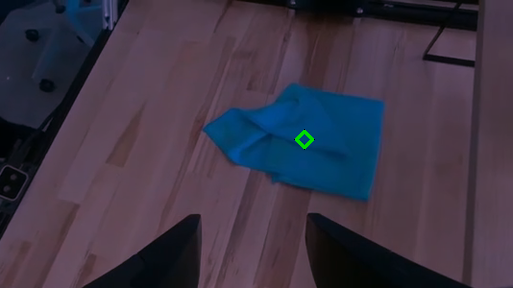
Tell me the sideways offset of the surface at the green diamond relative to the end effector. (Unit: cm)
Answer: right: 9.1
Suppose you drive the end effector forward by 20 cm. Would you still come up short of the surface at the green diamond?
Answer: yes
